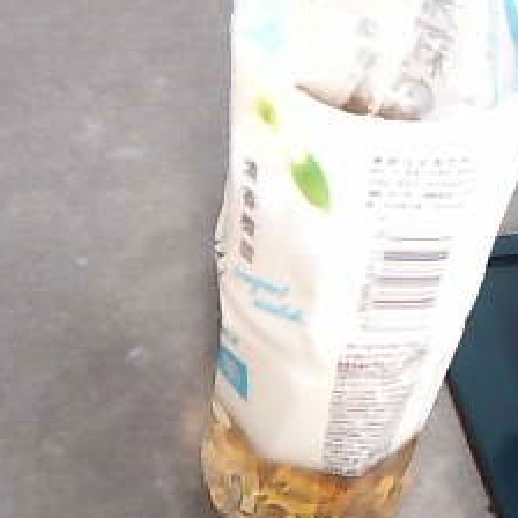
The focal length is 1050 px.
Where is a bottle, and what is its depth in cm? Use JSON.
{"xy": [391, 56], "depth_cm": 17.3}
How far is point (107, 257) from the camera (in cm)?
36.3
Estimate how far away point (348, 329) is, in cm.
20.3
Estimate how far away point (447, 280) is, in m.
0.20
